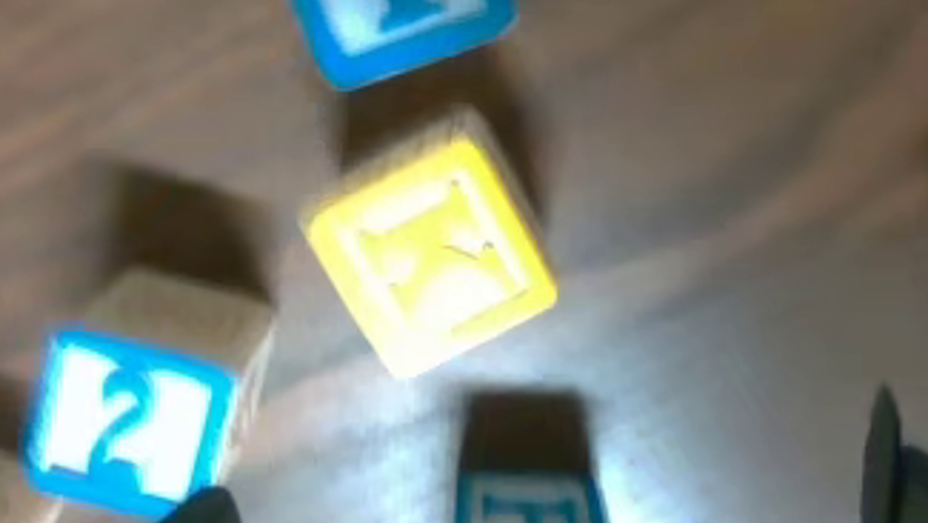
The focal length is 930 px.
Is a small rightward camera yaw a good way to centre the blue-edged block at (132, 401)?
no

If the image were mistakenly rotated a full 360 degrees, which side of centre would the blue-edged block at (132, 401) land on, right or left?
left

